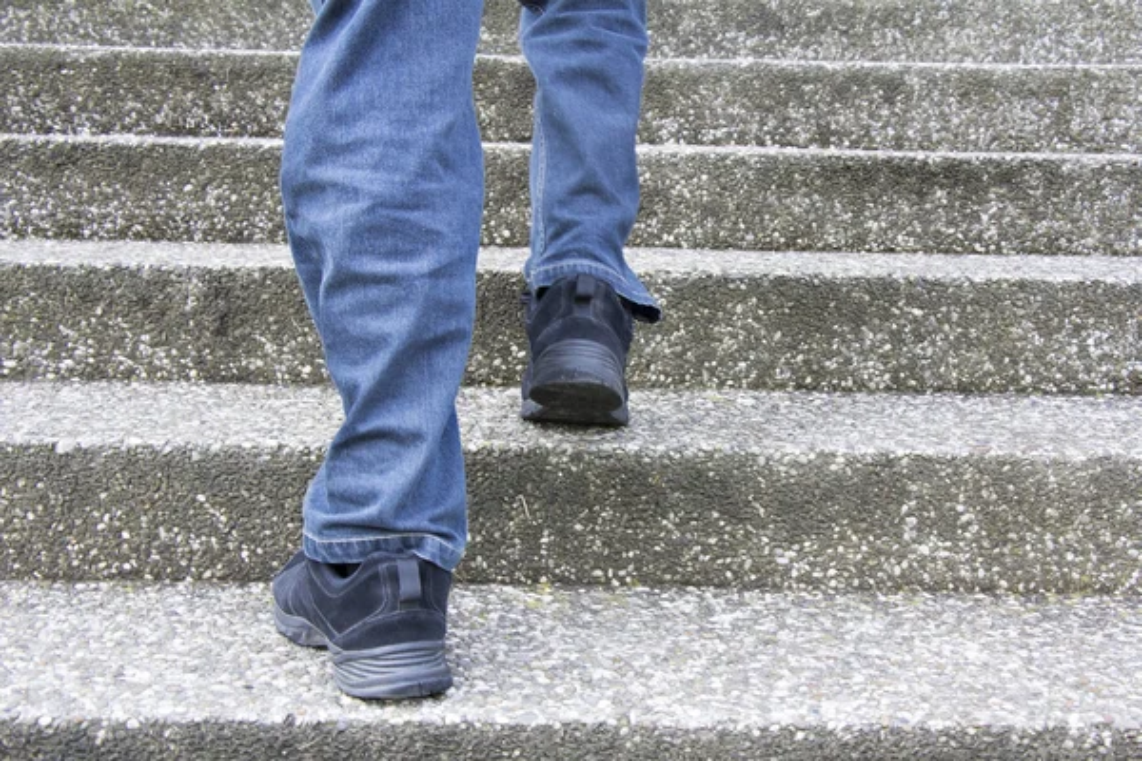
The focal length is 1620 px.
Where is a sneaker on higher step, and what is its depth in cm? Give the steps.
Location: (577, 352)
Edges: (575, 421), (579, 274)
Span in the image = sqrt((579 - 575)^2 + (421 - 274)^2) = 147 px
Real span: about 13.5 cm
Distance = focal length * real span / span in the image = 1620 * 13.5 / 147 = 148.8 cm
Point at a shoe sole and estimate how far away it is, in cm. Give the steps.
Location: (375, 664)
Edges: (275, 624), (450, 685)
Span in the image = sqrt((450 - 275)^2 + (685 - 624)^2) = 185 px
Real span: about 14.4 cm
Distance = focal length * real span / span in the image = 1620 * 14.4 / 185 = 126.1 cm
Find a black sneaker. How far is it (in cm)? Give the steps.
Location: (370, 621)
Edges: (275, 579), (450, 674)
Span in the image = sqrt((450 - 275)^2 + (674 - 579)^2) = 199 px
Real span: about 15.5 cm
Distance = focal length * real span / span in the image = 1620 * 15.5 / 199 = 126.2 cm
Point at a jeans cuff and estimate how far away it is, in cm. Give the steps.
Location: (381, 545)
Edges: (301, 546), (463, 550)
Span in the image = sqrt((463 - 301)^2 + (550 - 546)^2) = 162 px
Real span: about 12.6 cm
Distance = focal length * real span / span in the image = 1620 * 12.6 / 162 = 126.0 cm
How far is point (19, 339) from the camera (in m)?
1.68
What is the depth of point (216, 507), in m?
1.49
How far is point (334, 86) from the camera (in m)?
1.20
